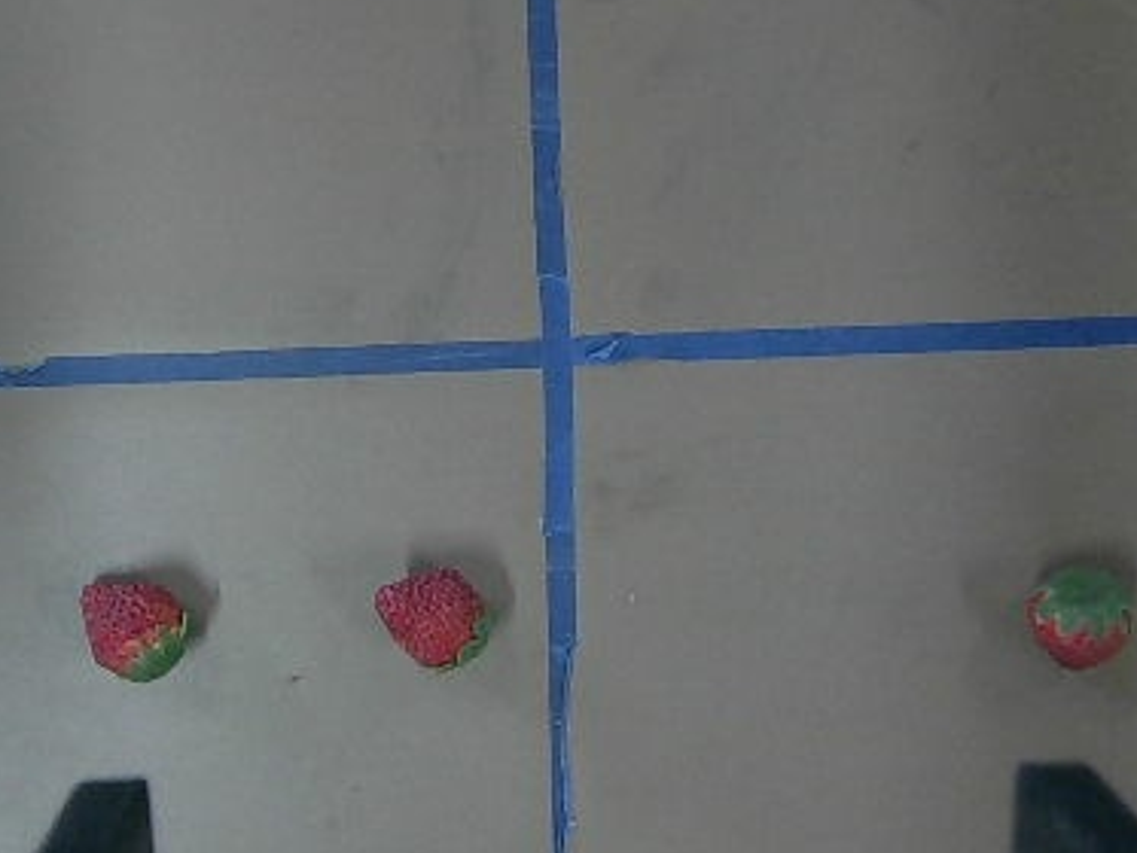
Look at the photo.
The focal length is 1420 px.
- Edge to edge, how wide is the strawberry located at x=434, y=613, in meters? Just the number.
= 0.03
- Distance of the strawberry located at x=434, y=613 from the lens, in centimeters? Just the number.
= 45
